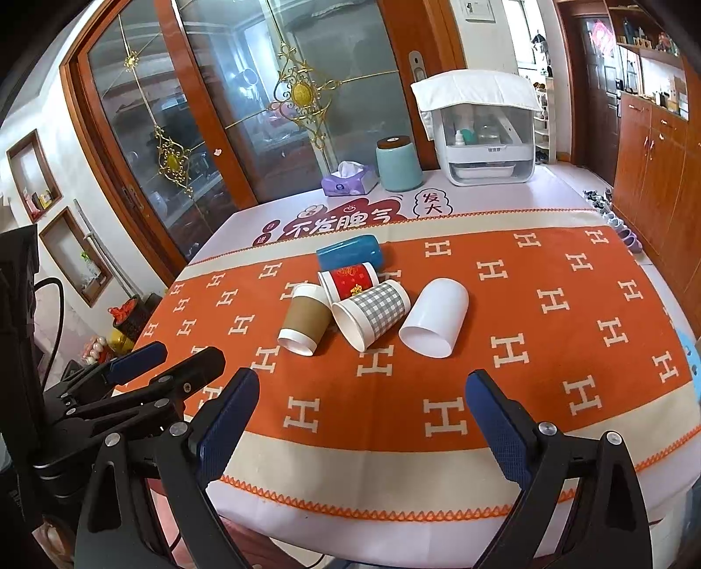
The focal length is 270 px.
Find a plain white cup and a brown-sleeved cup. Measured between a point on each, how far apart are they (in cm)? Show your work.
Plain white cup: at (433, 317), depth ≈ 29.9 cm
Brown-sleeved cup: at (305, 322), depth ≈ 35.4 cm
Gap in the image plane ≈ 15.8 cm
Depth gap = 35.4 - 29.9 = 5.5 cm
Total distance = √(gap in the image plane² + depth gap²) = √(15.8² + 5.5²) = 16.7 cm
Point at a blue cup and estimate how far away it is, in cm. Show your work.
Pixel: (350, 252)
Edges: (316, 254), (382, 252)
Span in pixels = √((382 - 316)² + (254 - 252)²) = 66 px
Real span ≈ 10.9 cm
Distance from the camera = focal length · real span / span in pixels = 270 · 10.9 / 66 = 44.6 cm
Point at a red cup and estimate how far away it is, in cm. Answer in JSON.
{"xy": [348, 280], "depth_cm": 38.3}
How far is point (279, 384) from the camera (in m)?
0.355
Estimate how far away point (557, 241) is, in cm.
40.1
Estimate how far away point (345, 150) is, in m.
0.786
